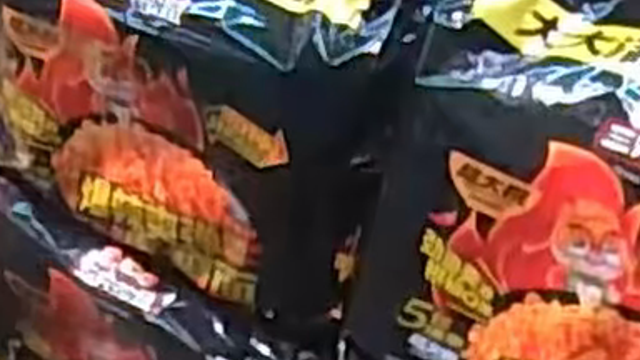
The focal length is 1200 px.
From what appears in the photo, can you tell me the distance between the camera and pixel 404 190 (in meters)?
0.490

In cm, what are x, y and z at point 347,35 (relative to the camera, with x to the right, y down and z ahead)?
(1.1, -5.7, 47.1)

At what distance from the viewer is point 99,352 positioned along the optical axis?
23.69 inches

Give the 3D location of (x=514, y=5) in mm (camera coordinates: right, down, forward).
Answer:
(75, -67, 467)

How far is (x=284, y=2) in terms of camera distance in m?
0.490

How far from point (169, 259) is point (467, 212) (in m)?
0.163

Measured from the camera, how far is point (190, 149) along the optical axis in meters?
0.518

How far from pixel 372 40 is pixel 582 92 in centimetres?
8.2

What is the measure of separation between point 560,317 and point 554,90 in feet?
0.288

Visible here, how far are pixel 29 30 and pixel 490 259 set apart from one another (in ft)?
0.751

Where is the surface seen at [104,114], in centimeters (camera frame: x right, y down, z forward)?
(-9.8, -3.0, 53.9)

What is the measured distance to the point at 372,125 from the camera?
19.07 inches

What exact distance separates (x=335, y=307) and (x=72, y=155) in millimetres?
144

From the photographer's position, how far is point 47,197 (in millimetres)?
580

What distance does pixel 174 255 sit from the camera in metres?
0.564

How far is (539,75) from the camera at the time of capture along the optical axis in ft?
1.491

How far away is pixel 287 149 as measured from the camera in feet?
1.615

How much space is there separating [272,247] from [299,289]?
0.024 m
